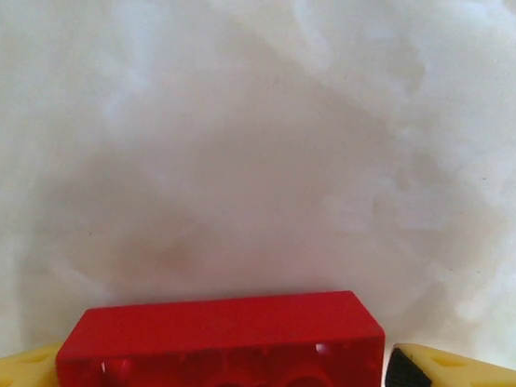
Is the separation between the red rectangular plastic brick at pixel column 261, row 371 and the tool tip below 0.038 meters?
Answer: yes
